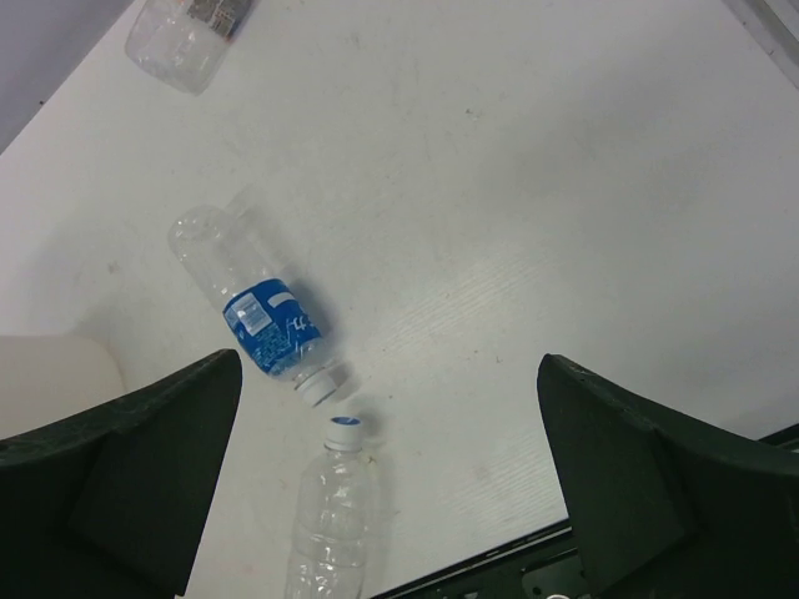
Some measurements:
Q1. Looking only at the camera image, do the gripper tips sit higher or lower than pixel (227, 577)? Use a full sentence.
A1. In the camera image, the gripper tips appear higher than pixel (227, 577).

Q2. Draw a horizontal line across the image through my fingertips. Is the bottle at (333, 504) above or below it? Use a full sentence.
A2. In the image, the bottle at (333, 504) is below the fingertips.

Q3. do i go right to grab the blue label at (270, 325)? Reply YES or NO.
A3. NO

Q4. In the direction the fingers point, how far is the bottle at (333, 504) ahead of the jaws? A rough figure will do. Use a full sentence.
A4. The approach-axis offset between the TCP and the bottle at (333, 504) is 58 millimetres.

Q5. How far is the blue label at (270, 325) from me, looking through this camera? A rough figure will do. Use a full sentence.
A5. In this image, the depth of the blue label at (270, 325) is roughly 415 millimetres.

